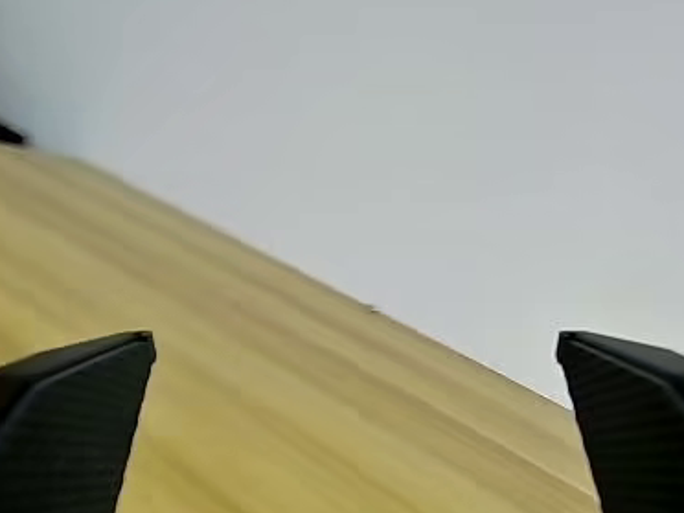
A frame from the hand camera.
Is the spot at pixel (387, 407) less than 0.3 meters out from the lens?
No.
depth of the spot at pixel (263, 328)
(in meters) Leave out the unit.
0.655
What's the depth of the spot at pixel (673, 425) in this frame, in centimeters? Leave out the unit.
6.6
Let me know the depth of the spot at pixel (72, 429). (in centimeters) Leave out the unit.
7.7
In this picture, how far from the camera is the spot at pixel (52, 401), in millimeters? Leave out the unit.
72
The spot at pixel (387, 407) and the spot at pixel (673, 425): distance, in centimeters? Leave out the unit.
52.8
